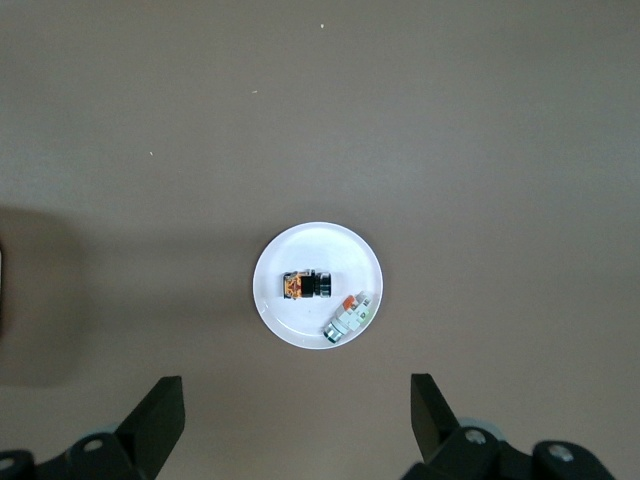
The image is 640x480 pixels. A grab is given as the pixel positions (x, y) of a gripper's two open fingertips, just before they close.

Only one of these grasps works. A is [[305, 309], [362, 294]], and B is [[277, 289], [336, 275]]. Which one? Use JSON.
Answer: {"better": "B", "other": "misses"}

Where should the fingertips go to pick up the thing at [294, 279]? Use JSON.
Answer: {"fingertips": [[306, 264], [308, 300]]}

